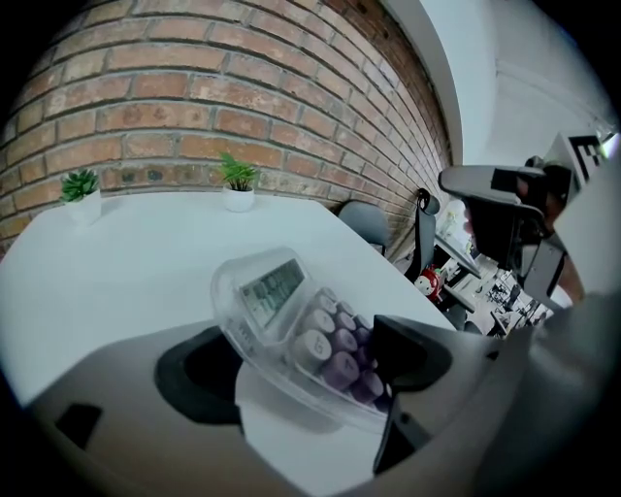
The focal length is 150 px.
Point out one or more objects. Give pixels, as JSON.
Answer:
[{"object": "calculator", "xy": [292, 321]}]

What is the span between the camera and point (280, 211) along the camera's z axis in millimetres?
313

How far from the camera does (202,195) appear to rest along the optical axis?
0.838 ft

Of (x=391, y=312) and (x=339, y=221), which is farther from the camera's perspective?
(x=339, y=221)

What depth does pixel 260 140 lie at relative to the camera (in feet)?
0.881

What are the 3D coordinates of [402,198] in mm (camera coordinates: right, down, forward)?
(569, -304, 800)

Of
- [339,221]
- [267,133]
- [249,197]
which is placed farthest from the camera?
[339,221]

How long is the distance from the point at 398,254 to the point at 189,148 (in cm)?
193.3

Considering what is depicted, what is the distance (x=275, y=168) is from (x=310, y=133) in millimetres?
126

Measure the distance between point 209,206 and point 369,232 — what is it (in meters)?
0.605

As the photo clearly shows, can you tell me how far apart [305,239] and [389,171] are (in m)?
0.581

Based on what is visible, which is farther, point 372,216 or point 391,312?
point 372,216

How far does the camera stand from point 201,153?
221 mm

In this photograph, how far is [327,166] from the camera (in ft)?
1.324

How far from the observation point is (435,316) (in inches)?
7.88

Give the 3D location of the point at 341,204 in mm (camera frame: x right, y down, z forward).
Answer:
(116, -165, 542)

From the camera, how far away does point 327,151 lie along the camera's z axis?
1.216 ft

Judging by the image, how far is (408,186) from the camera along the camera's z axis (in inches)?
29.81
